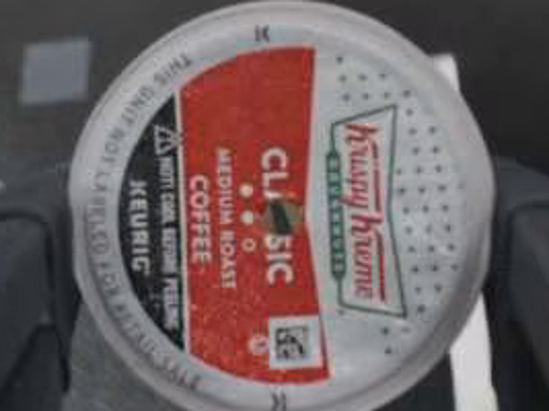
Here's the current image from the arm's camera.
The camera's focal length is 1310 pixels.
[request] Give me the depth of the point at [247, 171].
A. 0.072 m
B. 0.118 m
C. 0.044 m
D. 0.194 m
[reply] B
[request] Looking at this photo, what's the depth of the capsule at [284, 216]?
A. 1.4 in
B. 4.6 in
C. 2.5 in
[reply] B
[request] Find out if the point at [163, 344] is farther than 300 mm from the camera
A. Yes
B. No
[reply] B
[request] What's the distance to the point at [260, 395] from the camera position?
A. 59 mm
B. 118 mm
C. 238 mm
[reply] B
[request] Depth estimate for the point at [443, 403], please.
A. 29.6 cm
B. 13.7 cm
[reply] A
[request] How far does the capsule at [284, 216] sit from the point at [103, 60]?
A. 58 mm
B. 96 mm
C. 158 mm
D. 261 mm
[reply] D
